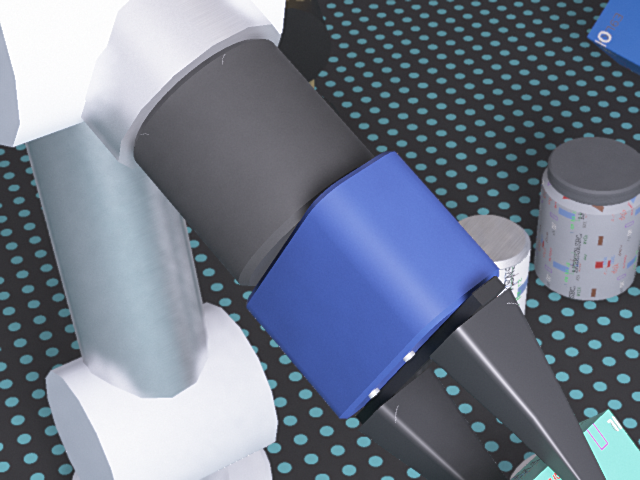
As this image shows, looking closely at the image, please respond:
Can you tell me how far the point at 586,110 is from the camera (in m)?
1.397

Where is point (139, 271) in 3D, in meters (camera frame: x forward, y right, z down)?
(0.838, -0.110, 0.019)

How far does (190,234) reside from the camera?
125.5 centimetres

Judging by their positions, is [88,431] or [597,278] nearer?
[88,431]

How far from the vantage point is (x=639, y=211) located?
1121mm

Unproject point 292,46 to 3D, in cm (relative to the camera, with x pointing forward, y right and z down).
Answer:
(123.7, -2.5, -17.4)

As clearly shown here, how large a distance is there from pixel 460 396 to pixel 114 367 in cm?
32.6

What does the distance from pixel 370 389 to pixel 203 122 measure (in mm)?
121

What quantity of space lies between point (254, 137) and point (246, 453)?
45.5 cm

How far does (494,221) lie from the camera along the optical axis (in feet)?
3.486

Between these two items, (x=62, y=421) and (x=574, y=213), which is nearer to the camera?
(x=62, y=421)

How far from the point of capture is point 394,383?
544 millimetres

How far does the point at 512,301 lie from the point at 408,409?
0.236 feet

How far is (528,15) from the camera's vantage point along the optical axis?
154.9cm

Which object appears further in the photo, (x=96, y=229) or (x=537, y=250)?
(x=537, y=250)

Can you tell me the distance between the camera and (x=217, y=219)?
52.3 centimetres

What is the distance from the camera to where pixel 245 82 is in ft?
1.713
